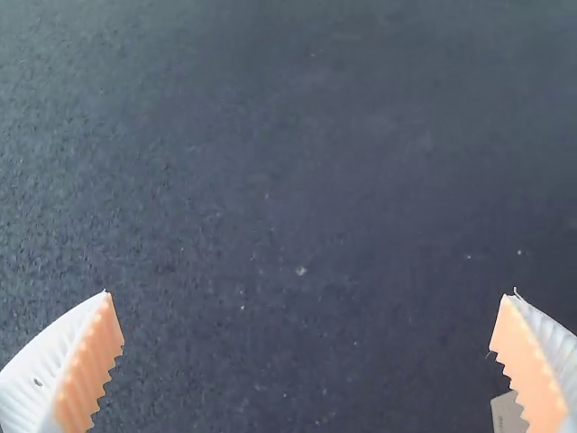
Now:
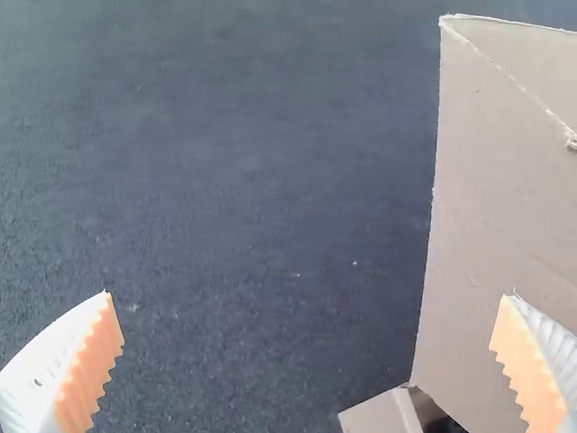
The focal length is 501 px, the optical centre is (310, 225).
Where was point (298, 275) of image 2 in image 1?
[469, 257]
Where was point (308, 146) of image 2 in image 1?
[480, 135]
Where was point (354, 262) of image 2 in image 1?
[519, 252]
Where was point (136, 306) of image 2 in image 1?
[304, 269]
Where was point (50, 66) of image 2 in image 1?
[210, 20]
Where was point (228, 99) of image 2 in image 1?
[403, 79]
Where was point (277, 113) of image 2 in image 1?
[451, 99]
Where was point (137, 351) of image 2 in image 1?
[299, 317]
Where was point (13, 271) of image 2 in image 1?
[161, 219]
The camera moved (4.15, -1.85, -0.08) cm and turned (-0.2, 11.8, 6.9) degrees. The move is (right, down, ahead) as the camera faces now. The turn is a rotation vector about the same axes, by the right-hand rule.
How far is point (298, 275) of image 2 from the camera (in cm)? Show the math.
Same point in image 1: (469, 257)
Lens distortion: too large to triangulate
Estimated depth ≈ 28.4 cm
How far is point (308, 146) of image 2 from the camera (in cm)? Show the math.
Same point in image 1: (480, 135)
Lens distortion: too large to triangulate
Estimated depth ≈ 33.1 cm
